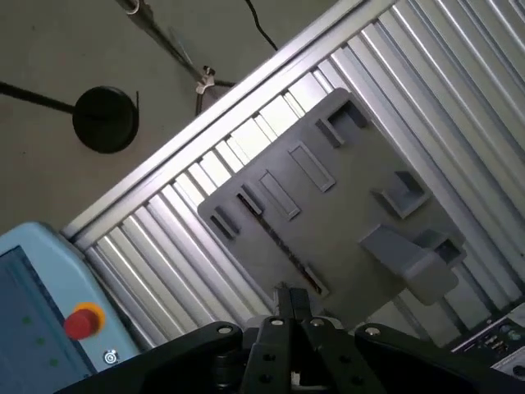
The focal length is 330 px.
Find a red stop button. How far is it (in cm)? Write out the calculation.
Pixel: (83, 323)
Opposite edges: (75, 312), (88, 337)
Size in pixels = √((88 − 75)² + (337 − 312)²) = 28 px
Physical size ≈ 2.9 cm
Depth = focal length × physical size ÷ size in pixels = 330 × 2.9 ÷ 28 = 34.2 cm
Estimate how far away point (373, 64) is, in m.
0.342
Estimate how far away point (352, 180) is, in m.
0.345
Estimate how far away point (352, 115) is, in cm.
33.0
